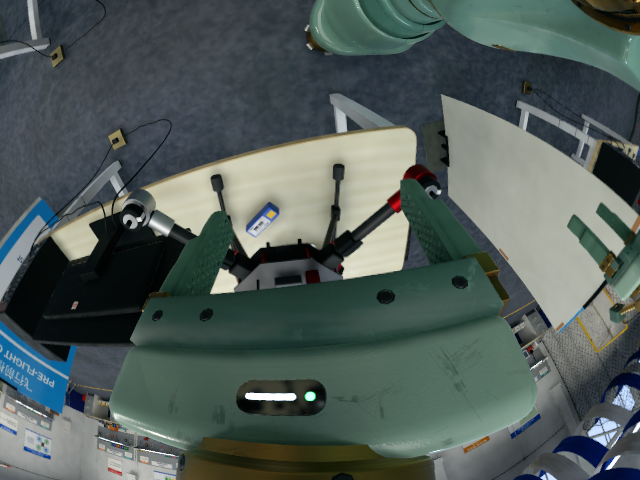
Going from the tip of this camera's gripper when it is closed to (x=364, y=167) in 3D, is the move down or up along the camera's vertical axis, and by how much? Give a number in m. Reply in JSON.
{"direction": "up", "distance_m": 0.162}

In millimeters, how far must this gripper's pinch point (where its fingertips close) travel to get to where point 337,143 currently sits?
442

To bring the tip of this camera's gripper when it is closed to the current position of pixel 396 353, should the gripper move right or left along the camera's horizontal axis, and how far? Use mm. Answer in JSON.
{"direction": "right", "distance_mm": 21}

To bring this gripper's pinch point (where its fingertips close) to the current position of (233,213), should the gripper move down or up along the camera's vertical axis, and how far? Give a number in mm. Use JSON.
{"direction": "up", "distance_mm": 49}

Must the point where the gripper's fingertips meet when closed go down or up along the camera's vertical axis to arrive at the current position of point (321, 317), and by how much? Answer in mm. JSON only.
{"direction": "down", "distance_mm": 39}

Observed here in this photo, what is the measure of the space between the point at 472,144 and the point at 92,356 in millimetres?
5432

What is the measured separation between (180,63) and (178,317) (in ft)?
4.332

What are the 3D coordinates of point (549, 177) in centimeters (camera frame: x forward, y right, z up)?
(61.1, 84.9, 23.1)

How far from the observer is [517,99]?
1187mm

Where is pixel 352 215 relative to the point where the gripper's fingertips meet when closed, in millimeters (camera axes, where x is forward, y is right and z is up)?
(538, 97, 49)

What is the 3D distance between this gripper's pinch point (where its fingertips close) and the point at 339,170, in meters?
0.435

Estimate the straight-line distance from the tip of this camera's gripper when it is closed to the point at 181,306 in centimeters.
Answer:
10.1

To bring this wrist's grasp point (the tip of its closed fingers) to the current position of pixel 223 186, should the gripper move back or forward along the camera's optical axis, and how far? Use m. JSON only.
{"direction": "forward", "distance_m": 0.392}

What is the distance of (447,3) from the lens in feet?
0.650

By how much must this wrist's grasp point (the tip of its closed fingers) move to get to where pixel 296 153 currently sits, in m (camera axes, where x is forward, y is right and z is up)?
(0.389, -0.049, 0.178)

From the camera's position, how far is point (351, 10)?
1.631ft

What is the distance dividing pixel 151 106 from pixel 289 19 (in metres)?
0.806

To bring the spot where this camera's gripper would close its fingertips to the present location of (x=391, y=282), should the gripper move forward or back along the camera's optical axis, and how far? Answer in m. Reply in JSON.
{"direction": "back", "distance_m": 0.089}

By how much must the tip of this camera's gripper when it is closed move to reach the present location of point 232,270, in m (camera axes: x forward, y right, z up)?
(0.227, -0.136, -0.069)

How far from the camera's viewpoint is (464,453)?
3.352 m
